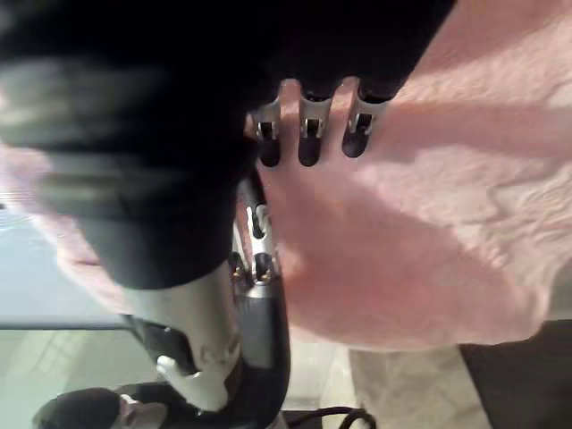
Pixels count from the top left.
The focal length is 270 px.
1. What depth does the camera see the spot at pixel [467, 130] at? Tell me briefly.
0.152 metres, roughly.
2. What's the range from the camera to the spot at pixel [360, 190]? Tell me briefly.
0.175 metres, roughly.
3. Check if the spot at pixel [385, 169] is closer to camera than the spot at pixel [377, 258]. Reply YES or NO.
YES.
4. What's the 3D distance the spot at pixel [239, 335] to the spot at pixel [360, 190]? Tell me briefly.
Close to 0.124 metres.
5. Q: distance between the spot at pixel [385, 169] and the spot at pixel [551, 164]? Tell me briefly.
Roughly 0.100 metres in a straight line.
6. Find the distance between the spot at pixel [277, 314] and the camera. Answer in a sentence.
That's 0.160 metres.
